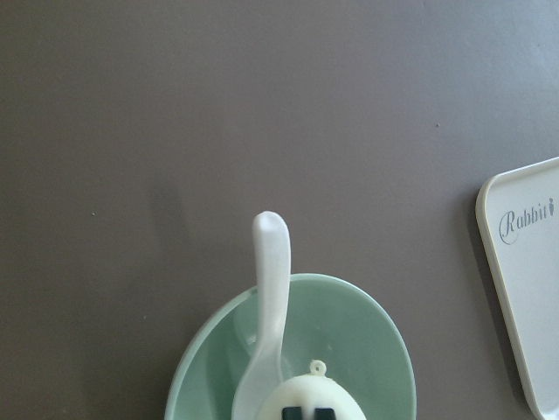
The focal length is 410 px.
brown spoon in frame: 0
range to the white spoon: 0.207 m
